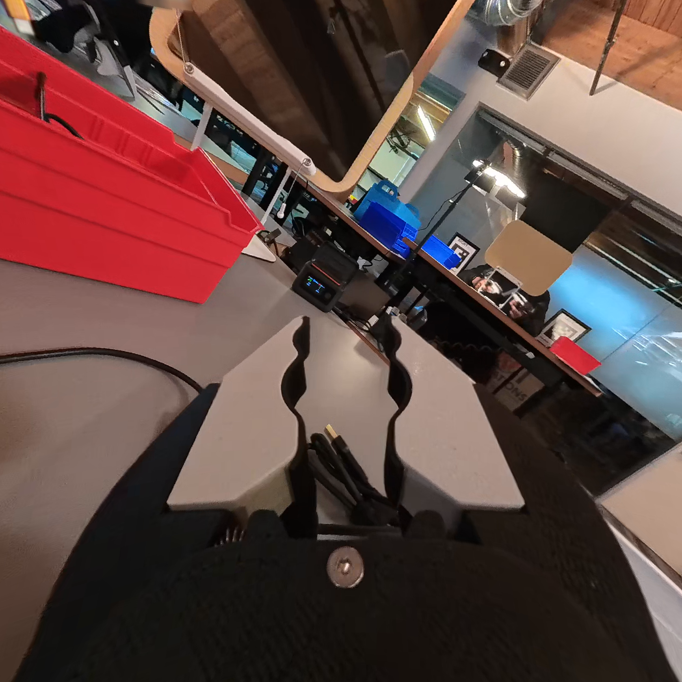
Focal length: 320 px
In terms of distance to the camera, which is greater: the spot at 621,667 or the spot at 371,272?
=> The spot at 371,272 sits farther back.
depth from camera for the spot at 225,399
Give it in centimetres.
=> About 8.9 centimeters.
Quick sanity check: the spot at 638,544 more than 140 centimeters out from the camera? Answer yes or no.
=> yes
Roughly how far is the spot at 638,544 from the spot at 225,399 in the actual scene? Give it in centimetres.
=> It's about 447.7 centimeters.
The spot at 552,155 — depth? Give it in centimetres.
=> The spot at 552,155 sits about 331.3 centimeters away.
